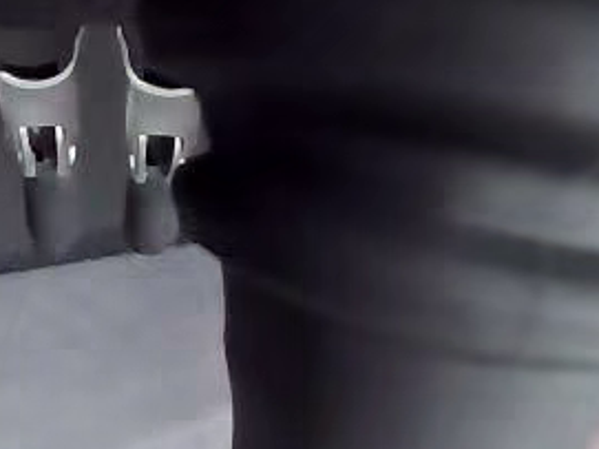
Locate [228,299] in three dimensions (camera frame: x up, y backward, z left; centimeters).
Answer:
(-0.9, -7.7, 0.8)

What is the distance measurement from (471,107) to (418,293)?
16 millimetres

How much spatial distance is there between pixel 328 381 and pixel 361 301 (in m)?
0.01

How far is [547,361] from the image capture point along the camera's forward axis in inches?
2.57

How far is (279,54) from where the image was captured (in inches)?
2.49

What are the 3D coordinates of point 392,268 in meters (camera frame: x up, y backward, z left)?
(-0.004, -0.062, -0.008)

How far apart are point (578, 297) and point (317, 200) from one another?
0.93 inches

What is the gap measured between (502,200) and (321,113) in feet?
0.06

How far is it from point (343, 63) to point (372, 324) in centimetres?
2.3

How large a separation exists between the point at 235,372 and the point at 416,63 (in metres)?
0.04

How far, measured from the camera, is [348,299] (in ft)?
0.21

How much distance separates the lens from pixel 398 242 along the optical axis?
0.06m

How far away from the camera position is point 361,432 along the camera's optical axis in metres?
0.07

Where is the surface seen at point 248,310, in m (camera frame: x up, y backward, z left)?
(-0.009, -0.073, 0.005)

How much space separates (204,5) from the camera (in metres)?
0.07

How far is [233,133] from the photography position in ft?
0.23

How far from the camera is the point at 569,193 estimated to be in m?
0.06

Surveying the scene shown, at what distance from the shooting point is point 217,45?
6.7 centimetres
